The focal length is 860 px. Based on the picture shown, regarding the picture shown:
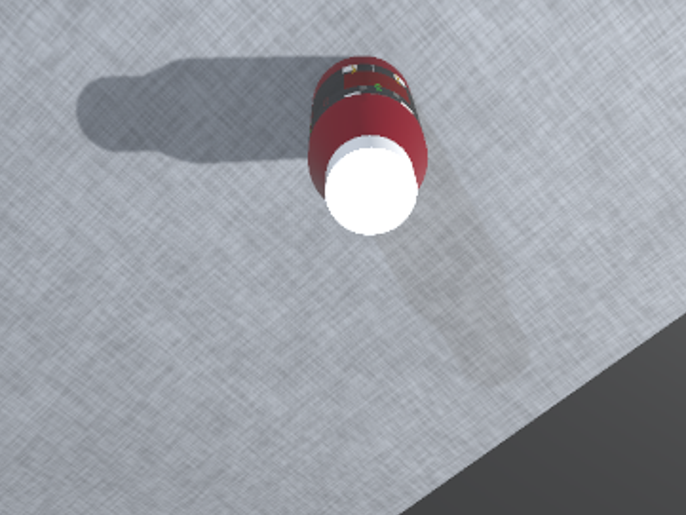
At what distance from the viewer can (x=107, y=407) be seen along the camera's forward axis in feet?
1.443

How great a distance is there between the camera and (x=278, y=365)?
1.410ft

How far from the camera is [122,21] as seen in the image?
359 mm

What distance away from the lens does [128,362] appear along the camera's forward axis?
42.8 cm

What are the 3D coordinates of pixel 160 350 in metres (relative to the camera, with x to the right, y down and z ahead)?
(-0.091, 0.047, 0.425)

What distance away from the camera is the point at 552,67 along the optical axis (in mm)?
368

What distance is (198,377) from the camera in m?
0.432

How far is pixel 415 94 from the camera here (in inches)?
14.66

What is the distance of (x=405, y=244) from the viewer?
0.402 m
